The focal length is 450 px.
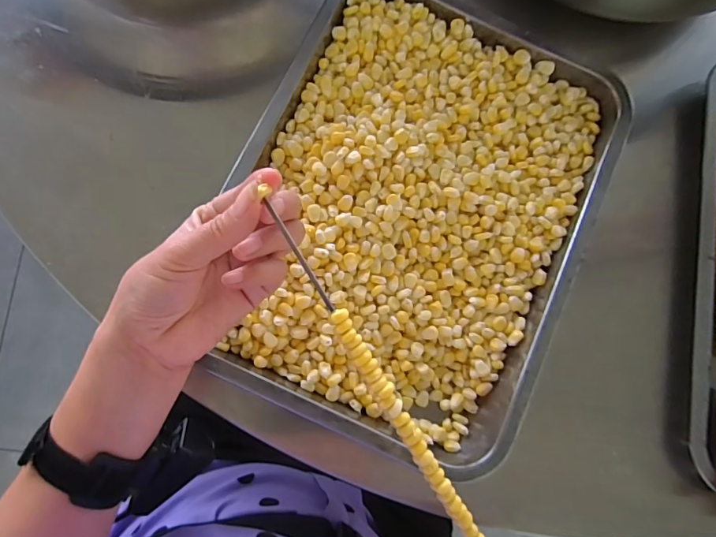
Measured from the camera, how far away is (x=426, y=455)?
0.781 ft

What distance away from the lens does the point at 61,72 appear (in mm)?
371

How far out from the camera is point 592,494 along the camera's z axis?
0.355 meters

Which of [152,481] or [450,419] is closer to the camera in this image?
[152,481]

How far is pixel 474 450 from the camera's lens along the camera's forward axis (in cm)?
32.4

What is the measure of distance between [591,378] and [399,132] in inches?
10.00

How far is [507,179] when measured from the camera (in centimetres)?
36.6

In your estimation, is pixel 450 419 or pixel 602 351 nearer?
pixel 450 419

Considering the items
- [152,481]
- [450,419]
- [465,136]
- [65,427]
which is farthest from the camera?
[465,136]

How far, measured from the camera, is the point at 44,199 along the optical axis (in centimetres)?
34.8

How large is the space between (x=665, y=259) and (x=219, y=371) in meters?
0.389

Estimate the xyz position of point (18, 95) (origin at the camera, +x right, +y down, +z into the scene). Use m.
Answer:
(-0.282, -0.143, 0.359)

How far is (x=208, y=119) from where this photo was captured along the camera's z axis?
38.6 centimetres

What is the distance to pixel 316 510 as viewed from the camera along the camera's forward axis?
0.359 meters

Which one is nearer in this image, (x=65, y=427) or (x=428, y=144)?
(x=65, y=427)

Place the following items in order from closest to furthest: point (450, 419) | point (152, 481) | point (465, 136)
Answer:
point (152, 481) → point (450, 419) → point (465, 136)

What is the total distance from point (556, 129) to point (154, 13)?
0.362m

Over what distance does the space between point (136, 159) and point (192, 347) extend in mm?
202

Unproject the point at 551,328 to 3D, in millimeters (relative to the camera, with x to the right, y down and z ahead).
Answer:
(140, 45, 336)

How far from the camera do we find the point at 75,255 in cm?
34.1

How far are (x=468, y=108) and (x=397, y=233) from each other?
11.9 cm

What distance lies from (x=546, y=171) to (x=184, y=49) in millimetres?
326

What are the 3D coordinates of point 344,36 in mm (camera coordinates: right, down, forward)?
(-13, -187, 378)
